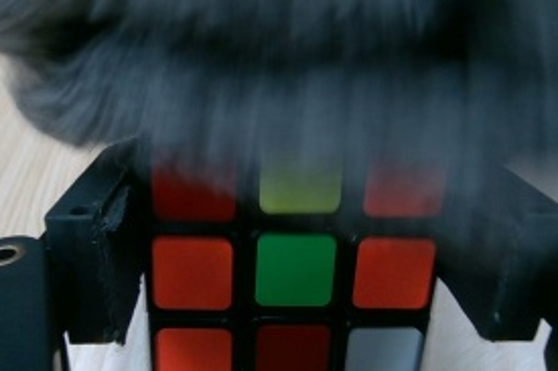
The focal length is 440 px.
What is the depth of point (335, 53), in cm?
7.6
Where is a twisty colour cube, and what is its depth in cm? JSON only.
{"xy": [293, 286], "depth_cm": 8.5}
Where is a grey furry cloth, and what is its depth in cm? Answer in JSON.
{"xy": [283, 47], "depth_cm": 7.6}
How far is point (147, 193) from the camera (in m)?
0.084
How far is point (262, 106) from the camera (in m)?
0.070
